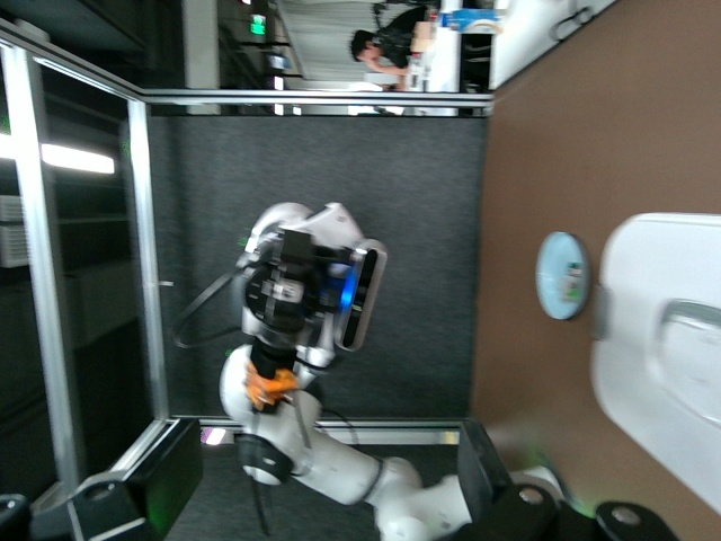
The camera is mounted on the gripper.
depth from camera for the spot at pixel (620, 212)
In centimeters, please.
73.5
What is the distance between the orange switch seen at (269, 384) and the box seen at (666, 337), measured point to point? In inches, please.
17.2
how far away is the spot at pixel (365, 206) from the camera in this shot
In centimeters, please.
158.0
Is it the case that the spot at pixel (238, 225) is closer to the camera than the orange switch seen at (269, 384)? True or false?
False.
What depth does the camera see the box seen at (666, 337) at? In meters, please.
0.407
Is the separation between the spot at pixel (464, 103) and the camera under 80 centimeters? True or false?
False.
